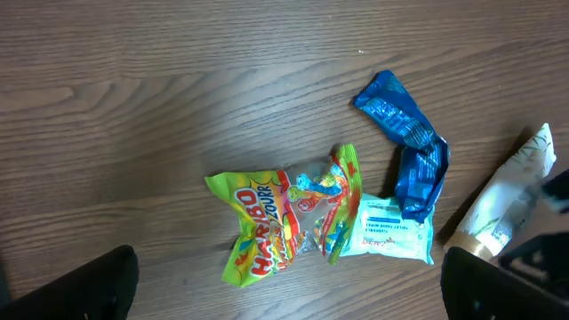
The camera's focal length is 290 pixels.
(1) Which one is more in the foreground, the Haribo bag seen at 270,221 or the wipes pack seen at 390,233?
Solution: That's the Haribo bag.
(2) what depth is point 220,28 at
[millimeters]
Solution: Looks like 306 millimetres.
(3) What's the z-distance of point 23,52 from the camera in millimeters?
Solution: Approximately 275 millimetres.
(4) How far off is point 32,61 from the blue wrapper seen at 413,146 in millimeters?
Solution: It comes to 403 millimetres.
(5) Work out how far the Haribo bag seen at 270,221 is from the wipes pack seen at 390,233. [millimeters]
Solution: Estimated: 150 millimetres.
(6) Can you tell how far the blue wrapper seen at 413,146 is from the camera in millimeters?
Solution: The camera is 327 millimetres from the blue wrapper seen at 413,146.
(7) Determine whether point 303,220 is positioned at a distance of less than 120 millimetres from the camera. True or false?
Solution: false
(8) Determine the distance from point 23,52 to point 556,209. [millimeters]
Solution: I'd say 578 millimetres.
